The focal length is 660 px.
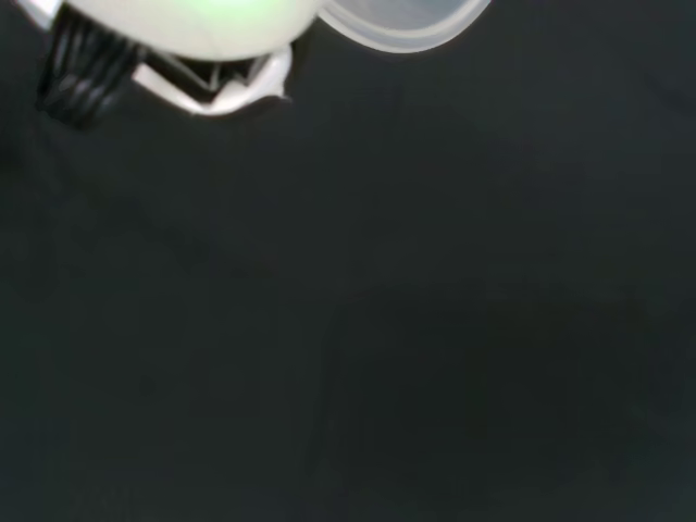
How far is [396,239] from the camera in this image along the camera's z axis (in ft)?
1.61

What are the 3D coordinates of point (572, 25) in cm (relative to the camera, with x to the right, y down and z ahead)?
(22.6, -24.2, 68.4)

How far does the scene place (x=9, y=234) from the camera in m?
0.34

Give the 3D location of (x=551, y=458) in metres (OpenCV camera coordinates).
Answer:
(0.162, 0.159, 0.541)

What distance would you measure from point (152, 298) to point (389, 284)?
0.17 metres

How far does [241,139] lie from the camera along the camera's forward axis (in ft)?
1.42

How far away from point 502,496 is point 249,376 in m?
0.23

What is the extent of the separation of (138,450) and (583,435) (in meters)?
0.38

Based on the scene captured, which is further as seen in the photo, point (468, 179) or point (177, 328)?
point (468, 179)

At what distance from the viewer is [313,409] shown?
422mm

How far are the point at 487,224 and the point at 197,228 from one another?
25.6 cm

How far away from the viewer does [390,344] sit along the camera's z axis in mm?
468

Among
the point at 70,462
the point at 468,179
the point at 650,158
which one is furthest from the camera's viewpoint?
the point at 650,158

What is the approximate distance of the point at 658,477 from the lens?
24.36 inches

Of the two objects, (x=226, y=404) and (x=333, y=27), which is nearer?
(x=226, y=404)

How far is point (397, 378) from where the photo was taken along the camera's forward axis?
46.5cm

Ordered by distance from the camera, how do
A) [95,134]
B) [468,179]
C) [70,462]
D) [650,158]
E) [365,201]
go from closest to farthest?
1. [70,462]
2. [95,134]
3. [365,201]
4. [468,179]
5. [650,158]

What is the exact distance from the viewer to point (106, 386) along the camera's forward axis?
1.156 feet

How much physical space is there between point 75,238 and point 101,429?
0.333 feet

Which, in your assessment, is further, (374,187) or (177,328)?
(374,187)

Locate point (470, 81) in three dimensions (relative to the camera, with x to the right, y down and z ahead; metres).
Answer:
(0.103, -0.157, 0.575)

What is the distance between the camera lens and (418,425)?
467mm

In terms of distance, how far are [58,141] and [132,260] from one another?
7.5 centimetres
